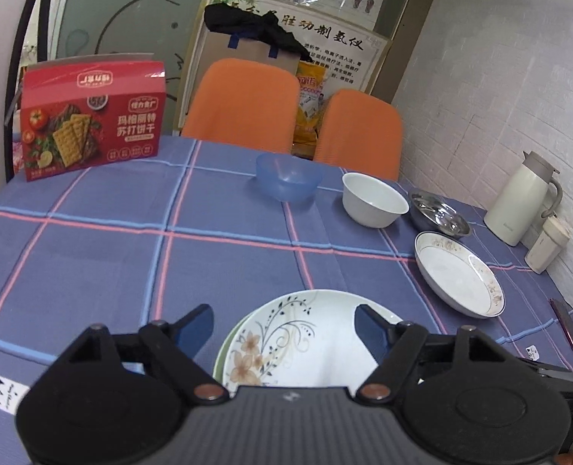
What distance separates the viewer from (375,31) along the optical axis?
1.105 meters

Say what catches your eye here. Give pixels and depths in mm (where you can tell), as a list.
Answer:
- red cracker box (93,118): 298 mm
- cream jug (523,199): 533 mm
- pale green plate (221,361)
- floral plate (307,341): 205 mm
- tablecloth (94,261): 221 mm

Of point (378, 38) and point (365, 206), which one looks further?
point (378, 38)

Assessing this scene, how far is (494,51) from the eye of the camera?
68.1 centimetres

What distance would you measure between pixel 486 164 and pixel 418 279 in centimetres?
72.7

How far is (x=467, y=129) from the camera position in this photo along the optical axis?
857 millimetres

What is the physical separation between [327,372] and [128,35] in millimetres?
1560

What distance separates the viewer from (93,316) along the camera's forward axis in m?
0.181

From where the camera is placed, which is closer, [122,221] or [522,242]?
[122,221]

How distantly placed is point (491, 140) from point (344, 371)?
96.4cm

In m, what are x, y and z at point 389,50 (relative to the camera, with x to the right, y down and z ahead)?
(0.518, -0.943, 1.170)

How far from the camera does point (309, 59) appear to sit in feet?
3.504

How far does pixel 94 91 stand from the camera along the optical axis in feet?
0.918

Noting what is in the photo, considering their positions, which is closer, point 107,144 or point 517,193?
point 107,144

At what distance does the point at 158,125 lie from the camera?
38.2 centimetres

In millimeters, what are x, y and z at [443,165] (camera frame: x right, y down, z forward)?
(622, -271, 986)

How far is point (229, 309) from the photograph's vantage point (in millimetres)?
234

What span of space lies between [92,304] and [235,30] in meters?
1.132
